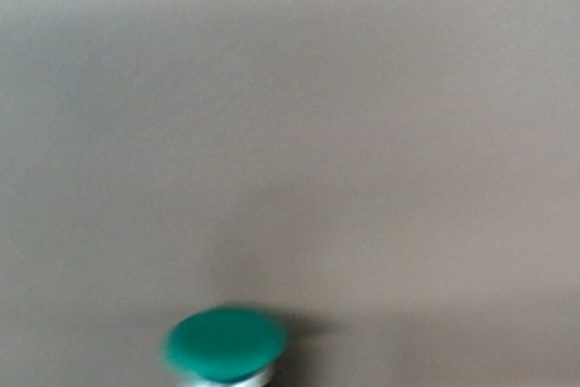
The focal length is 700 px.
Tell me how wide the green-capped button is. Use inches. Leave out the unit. 1.5
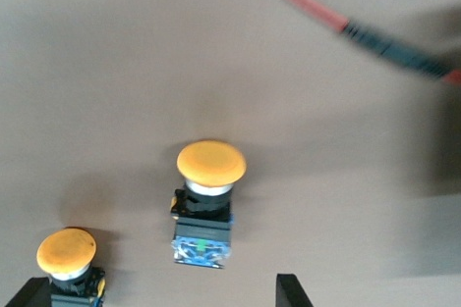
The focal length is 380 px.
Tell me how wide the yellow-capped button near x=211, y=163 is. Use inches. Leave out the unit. 1.5
